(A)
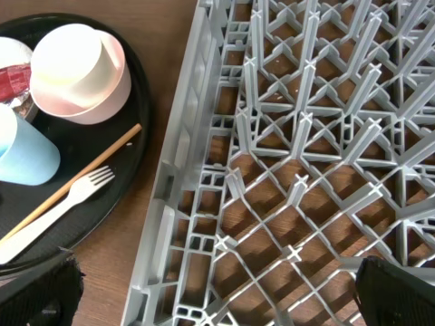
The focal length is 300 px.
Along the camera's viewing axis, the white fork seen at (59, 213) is 33.6 cm out.
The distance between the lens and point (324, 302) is 26.9 cm.
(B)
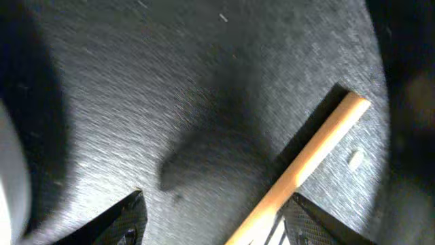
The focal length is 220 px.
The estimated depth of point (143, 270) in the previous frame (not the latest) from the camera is 21.3 cm.
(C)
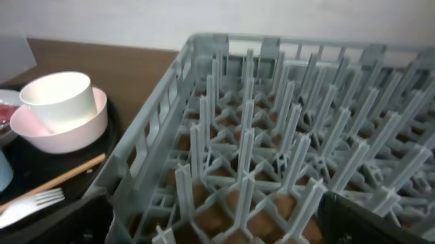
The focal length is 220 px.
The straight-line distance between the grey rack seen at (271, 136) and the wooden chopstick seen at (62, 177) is 28.6 cm.
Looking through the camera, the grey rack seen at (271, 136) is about 33.6 cm away.
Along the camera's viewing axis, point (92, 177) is 26.4 cm out.
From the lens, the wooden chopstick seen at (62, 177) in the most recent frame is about 26.6 cm away.
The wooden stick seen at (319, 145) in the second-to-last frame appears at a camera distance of 8.6 cm.
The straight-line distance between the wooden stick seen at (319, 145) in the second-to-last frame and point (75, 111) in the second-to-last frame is 10.4 cm.
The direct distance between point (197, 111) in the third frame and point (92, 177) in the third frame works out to 18.3 cm.
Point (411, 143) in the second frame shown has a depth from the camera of 8.4 cm.
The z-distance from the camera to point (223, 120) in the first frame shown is 33.4 cm.
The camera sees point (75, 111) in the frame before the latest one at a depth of 9.7 cm.
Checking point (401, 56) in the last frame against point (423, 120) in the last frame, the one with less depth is point (423, 120) in the last frame.
